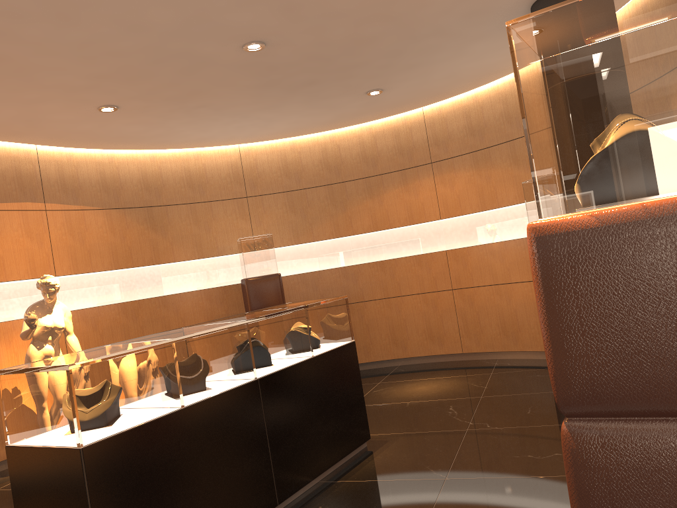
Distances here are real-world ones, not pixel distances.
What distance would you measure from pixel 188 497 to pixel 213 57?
11.0 ft

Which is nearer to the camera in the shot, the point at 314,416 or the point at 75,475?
the point at 75,475

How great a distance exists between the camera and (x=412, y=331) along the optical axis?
7.86 metres

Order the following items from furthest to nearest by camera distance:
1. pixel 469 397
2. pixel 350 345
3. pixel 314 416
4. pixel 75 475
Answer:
pixel 469 397 > pixel 350 345 > pixel 314 416 > pixel 75 475

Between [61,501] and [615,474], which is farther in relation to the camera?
[61,501]

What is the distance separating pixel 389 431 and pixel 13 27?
4.10 meters

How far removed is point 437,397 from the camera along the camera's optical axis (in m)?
5.93

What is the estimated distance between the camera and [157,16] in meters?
3.92

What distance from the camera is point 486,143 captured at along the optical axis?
23.4ft

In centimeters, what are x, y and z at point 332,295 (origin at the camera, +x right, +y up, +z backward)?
(-9, -57, -808)

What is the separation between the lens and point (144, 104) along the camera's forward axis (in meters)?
5.69

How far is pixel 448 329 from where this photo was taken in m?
7.64

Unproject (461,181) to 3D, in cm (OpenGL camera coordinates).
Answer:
(155, 91, -740)

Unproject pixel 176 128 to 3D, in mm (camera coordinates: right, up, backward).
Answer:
(-1847, 1431, -6698)

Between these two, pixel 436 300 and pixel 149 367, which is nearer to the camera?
pixel 149 367

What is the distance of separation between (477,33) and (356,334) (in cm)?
429

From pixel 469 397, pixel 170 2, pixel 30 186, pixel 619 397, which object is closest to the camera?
pixel 619 397

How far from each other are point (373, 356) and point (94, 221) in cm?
396

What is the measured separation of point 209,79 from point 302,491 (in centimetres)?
356

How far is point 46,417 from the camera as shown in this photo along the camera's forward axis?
2718 mm

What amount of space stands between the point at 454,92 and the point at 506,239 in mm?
1879

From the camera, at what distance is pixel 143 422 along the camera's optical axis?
9.53ft

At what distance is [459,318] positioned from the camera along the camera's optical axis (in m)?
7.55
